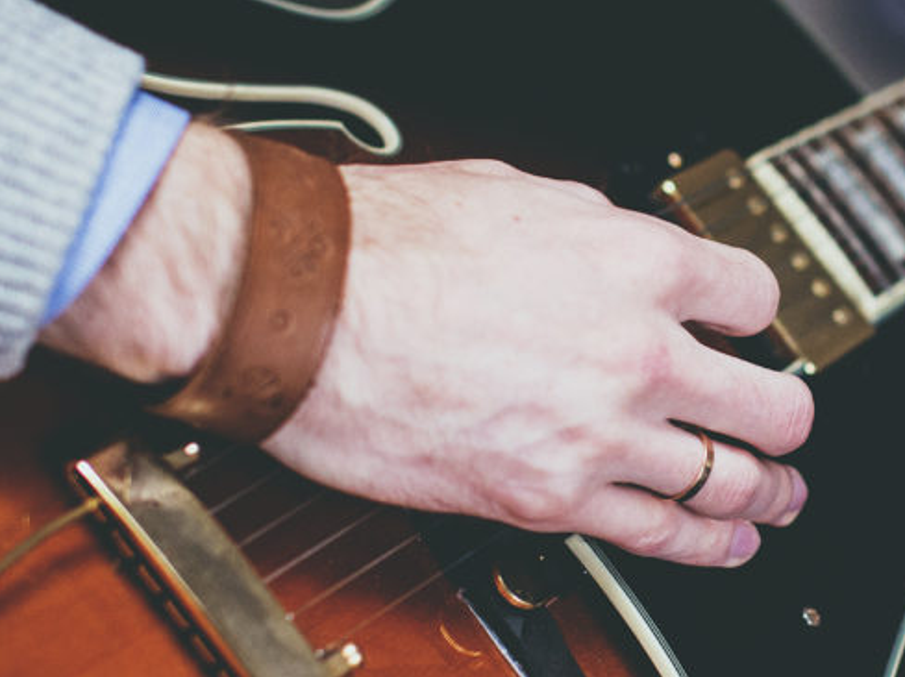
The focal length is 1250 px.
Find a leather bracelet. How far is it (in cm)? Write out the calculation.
Location: (274, 300)
Endpoints: (234, 437), (315, 156)
Apparent size = √((315 - 234)² + (437 - 156)²) = 292 px
Real size ≈ 6.8 cm
Depth = focal length × real size / apparent size = 1250 × 6.8 / 292 = 29.1 cm
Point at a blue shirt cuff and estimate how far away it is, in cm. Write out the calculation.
Location: (119, 193)
Endpoints: (49, 322), (167, 102)
Apparent size = √((167 - 49)² + (322 - 102)²) = 250 px
Real size ≈ 5.8 cm
Depth = focal length × real size / apparent size = 1250 × 5.8 / 250 = 29.0 cm
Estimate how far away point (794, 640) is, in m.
0.377
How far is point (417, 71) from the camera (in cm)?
39.9
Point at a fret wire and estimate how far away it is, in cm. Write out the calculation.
Location: (833, 221)
Endpoints: (781, 156), (883, 289)
Apparent size = √((883 - 781)² + (289 - 156)²) = 168 px
Real size ≈ 6.0 cm
Depth = focal length × real size / apparent size = 1250 × 6.0 / 168 = 44.6 cm
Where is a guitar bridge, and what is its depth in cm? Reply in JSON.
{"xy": [217, 594], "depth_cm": 29.4}
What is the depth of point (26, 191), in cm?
27.1
